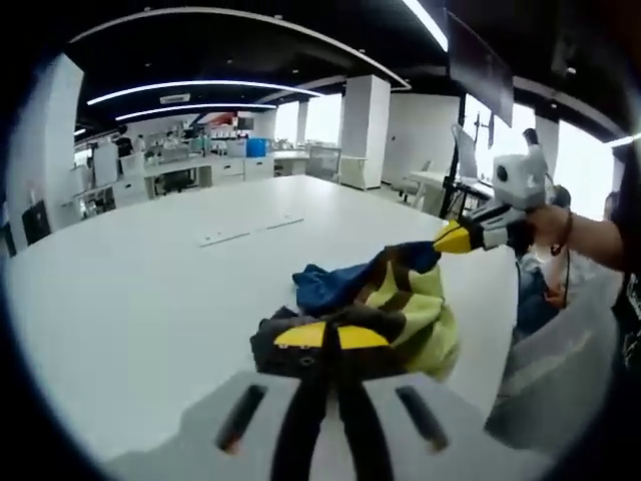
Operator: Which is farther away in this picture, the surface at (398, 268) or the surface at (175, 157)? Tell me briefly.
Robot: The surface at (175, 157) is farther.
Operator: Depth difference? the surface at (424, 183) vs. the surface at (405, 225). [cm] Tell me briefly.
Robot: By about 172.5 cm.
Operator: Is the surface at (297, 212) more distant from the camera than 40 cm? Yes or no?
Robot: yes
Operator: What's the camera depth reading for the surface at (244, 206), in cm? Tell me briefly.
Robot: 67.8 cm from the camera.
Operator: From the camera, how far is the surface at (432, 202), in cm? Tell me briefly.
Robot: 246.4 cm, roughly.
